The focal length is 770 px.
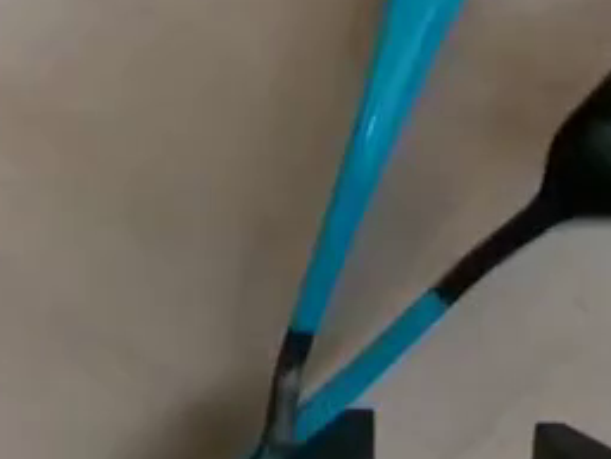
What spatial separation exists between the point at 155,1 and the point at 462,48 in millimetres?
42

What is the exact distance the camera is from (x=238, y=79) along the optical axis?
0.113 metres

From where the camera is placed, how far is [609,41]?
0.360 ft

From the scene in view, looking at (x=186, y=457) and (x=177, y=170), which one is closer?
(x=177, y=170)

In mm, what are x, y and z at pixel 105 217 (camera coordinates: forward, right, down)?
(121, -30, -1)

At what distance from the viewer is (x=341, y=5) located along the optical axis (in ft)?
0.356

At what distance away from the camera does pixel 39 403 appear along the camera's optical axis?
5.33 inches

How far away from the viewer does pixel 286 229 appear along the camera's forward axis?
4.81 inches

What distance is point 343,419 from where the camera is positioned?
0.098 metres

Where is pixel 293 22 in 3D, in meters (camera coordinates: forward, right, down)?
(0.110, -0.001, -0.028)

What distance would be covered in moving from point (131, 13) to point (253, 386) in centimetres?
6.3

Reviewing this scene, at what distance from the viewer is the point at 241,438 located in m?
0.139

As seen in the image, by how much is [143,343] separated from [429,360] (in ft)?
0.159

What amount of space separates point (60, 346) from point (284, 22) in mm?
64

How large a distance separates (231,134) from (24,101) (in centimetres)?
2.9

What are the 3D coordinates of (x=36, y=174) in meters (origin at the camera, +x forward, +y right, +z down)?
(0.119, -0.039, -0.008)

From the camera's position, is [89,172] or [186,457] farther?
[186,457]

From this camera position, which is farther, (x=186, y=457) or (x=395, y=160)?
(x=186, y=457)

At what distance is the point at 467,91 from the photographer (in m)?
0.113

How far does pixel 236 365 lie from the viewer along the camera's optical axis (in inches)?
5.22

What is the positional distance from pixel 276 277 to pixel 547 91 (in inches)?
1.99
